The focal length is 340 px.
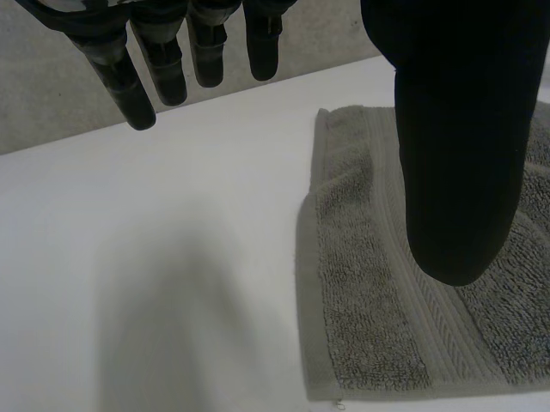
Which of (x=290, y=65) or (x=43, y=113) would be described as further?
(x=290, y=65)

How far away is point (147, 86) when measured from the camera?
58.3 centimetres

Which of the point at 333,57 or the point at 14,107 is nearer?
the point at 14,107

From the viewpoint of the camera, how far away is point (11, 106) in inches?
20.46

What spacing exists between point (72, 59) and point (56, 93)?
61 mm

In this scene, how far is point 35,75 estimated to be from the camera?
0.513 metres

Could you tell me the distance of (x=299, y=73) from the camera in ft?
2.305

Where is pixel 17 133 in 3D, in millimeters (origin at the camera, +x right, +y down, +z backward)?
(-418, -122, -541)

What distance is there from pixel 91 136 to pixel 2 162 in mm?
133

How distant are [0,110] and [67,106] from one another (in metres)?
0.090

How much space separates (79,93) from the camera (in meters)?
0.550

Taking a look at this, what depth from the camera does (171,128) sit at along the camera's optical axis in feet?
1.845

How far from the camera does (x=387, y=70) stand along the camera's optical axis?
0.698m

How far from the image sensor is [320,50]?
701 mm

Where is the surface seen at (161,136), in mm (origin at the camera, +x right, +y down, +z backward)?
(-183, -117, -540)

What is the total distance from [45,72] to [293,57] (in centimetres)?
43.7

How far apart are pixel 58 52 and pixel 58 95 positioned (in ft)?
0.214

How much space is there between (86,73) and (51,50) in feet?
0.170

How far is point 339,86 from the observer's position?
64.4 cm

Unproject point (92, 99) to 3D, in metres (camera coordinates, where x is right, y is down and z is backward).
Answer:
(-0.309, -0.183, -0.563)
